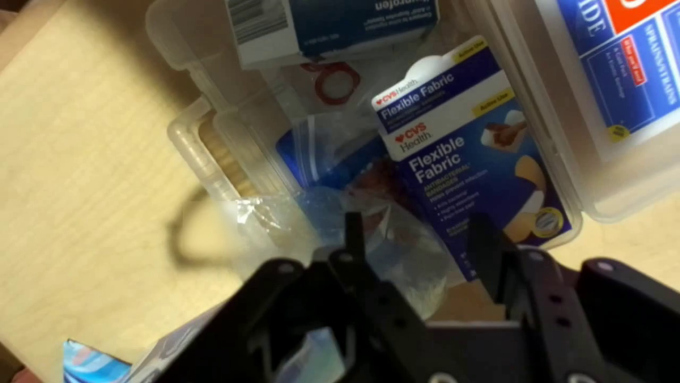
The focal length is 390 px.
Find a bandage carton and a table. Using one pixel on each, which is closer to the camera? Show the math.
Bandage carton: at (467, 148), depth ~ 22.0 cm
Table: at (80, 185), depth ~ 35.7 cm
Depths: 22.0 < 35.7
Closer to the camera: bandage carton
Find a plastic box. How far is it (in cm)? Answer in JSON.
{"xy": [175, 32], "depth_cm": 23.6}
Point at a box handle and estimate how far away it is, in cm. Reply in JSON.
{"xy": [197, 158], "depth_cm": 27.4}
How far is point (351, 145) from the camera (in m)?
0.257
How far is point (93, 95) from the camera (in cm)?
32.1
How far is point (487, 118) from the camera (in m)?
0.215
